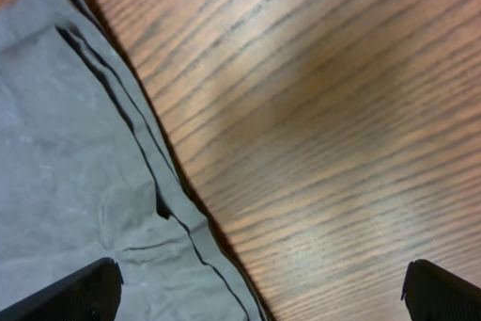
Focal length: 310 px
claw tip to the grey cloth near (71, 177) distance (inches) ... 6.7
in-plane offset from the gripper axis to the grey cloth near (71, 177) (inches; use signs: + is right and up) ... [-5.1, -0.9]
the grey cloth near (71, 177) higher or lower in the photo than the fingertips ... higher
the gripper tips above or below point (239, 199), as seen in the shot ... below
